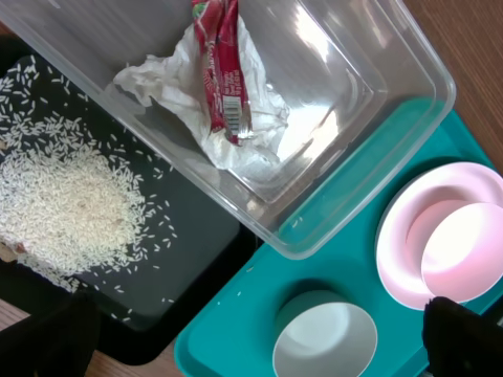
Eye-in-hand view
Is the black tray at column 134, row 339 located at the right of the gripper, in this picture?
No.

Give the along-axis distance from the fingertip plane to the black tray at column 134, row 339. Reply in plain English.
Measured along the approach axis, the fingertips are short of the black tray at column 134, row 339 by 18 cm.

